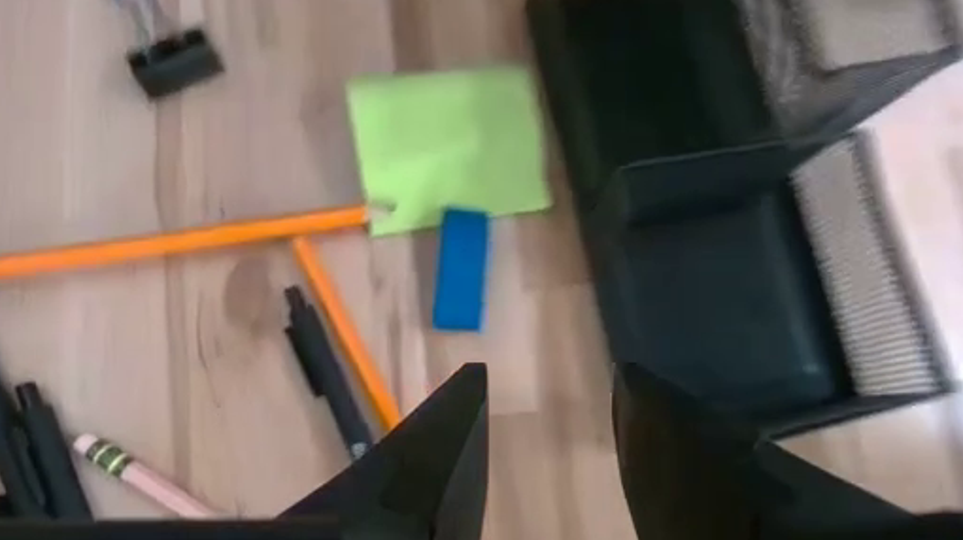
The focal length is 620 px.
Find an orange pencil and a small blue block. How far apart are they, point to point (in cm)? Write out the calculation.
Orange pencil: pixel (131, 248), depth ≈ 22.4 cm
Small blue block: pixel (461, 269), depth ≈ 24.5 cm
Gap across the image ≈ 12.1 cm
Depth gap = 24.5 − 22.4 = 2.1 cm
Straight-line distance = √(gap across the image² + depth gap²) = √(12.1² + 2.1²) = 12.3 cm
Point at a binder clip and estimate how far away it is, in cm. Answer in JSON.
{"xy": [168, 53], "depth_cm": 24.5}
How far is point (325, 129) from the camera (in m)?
0.257
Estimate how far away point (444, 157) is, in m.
0.248
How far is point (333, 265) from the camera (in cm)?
24.5
